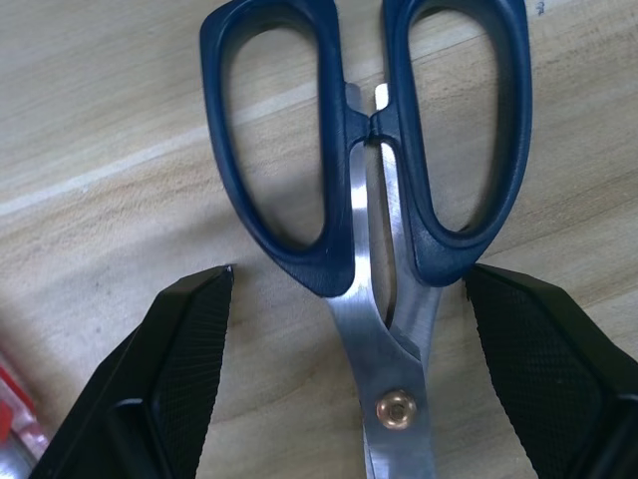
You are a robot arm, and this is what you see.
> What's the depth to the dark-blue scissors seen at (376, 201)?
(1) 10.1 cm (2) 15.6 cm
1
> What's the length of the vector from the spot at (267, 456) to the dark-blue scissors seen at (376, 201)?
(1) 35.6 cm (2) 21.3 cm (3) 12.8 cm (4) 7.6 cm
4
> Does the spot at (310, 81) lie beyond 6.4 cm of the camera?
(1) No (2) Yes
2
